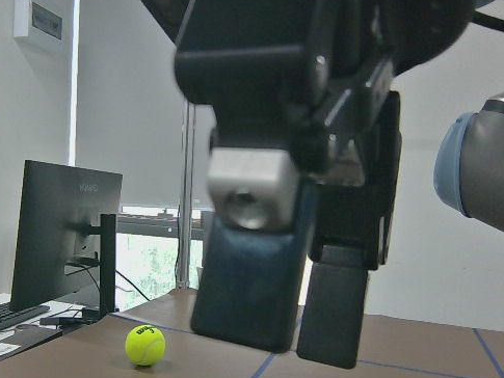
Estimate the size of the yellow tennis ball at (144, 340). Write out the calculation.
True span ≈ 6.6 cm
Edges: (144, 325), (144, 366)
Span in the image = 366 - 325 = 41 px
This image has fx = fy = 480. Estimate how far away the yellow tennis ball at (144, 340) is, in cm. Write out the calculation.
Distance from the camera = focal length × true span / span in the image = 480 × 6.6 / 41 = 77.3 cm
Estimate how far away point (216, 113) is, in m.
0.101
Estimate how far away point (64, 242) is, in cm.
113.0
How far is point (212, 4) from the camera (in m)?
0.101
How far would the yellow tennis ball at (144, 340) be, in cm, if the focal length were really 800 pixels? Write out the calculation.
Distance from the camera = focal length × true span / span in the image = 800 × 6.6 / 41 = 128.8 cm
